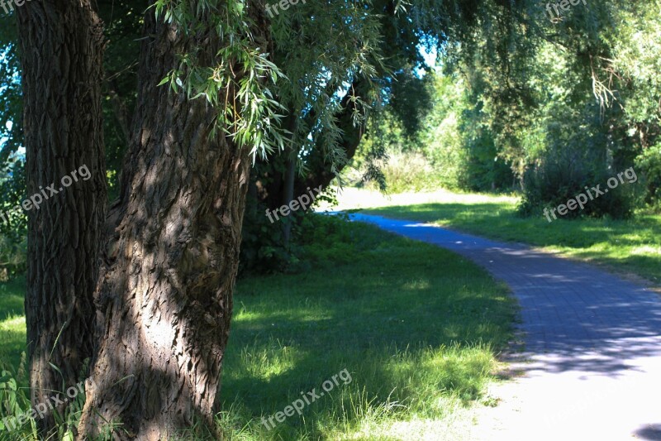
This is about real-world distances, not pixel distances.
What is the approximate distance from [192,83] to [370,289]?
30.8 ft

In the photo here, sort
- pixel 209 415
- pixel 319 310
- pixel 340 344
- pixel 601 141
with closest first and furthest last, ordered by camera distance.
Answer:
pixel 209 415
pixel 340 344
pixel 319 310
pixel 601 141

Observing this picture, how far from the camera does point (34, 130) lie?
5734 mm

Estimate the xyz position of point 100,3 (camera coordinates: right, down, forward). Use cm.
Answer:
(-378, -356, 1210)

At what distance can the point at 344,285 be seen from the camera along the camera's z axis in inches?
539

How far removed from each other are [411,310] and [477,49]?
797 centimetres

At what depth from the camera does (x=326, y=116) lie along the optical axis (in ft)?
16.8

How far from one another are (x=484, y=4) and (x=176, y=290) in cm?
1122

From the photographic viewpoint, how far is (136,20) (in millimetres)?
12266

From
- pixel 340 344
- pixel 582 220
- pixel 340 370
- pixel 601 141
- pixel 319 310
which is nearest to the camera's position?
pixel 340 370

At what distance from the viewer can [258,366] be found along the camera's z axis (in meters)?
7.55

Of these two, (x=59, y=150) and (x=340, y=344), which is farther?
(x=340, y=344)

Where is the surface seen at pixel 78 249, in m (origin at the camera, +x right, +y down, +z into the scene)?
(-2.00, 0.23, 5.84)

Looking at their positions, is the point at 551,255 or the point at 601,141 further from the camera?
the point at 601,141

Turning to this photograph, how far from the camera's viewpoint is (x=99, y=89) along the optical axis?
6051 millimetres

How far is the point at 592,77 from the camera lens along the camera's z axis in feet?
50.4

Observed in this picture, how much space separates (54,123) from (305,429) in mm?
3031

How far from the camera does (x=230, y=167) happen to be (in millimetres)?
4824

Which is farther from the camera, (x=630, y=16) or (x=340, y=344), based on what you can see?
(x=630, y=16)

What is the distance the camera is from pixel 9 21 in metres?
11.6

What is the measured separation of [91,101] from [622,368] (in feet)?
18.3

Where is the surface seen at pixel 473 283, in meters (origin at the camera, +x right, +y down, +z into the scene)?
(2.49, 1.10, 12.88)

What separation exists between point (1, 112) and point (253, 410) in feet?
33.8
